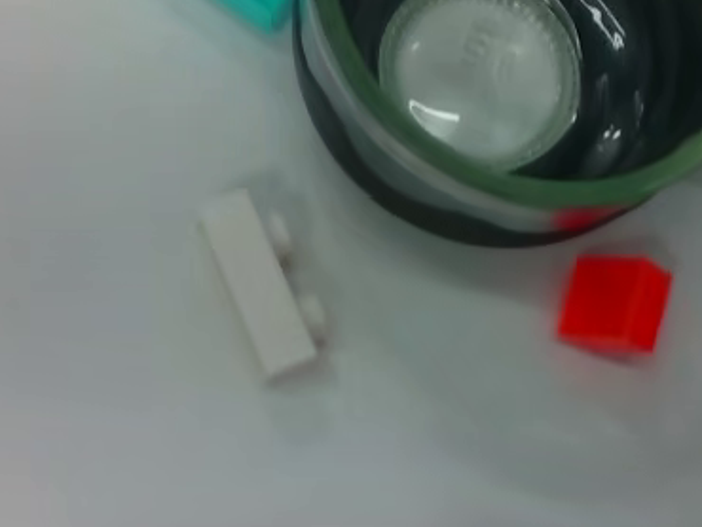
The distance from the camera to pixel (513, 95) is 22.3 centimeters.
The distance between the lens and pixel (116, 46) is 21.7 centimeters.
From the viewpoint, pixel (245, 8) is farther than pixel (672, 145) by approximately 3.4 centimeters.
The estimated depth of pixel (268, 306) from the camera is 19.8 centimeters.
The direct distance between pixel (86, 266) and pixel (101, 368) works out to 1.9 centimeters.
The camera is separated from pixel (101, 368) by 20.5 centimeters.
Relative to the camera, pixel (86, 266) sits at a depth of 20.8 centimeters.
